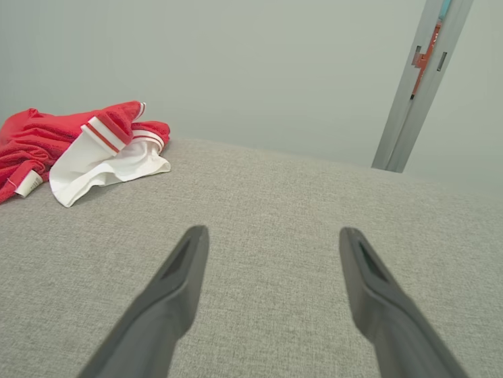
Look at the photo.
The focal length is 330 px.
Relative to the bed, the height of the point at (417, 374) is 133 millimetres.
